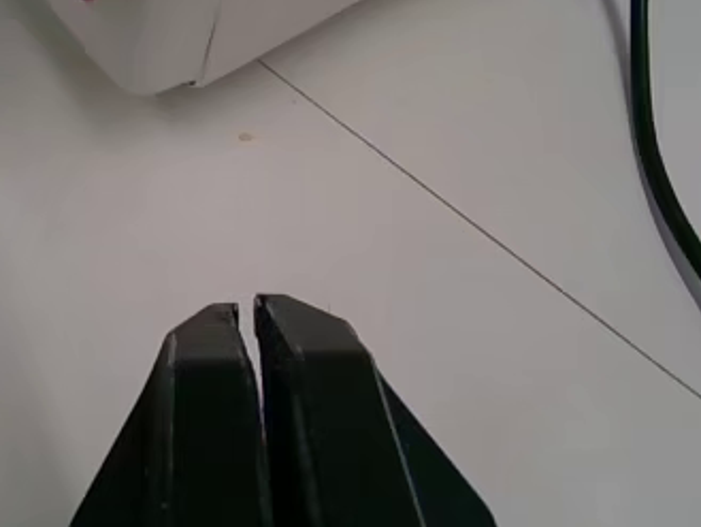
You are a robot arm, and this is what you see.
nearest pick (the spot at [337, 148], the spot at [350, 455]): The spot at [350, 455].
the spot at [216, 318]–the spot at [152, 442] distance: 2.1 cm.
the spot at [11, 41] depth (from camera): 22.8 cm.
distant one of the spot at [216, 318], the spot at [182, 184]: The spot at [182, 184].
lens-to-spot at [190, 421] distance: 6.8 cm.
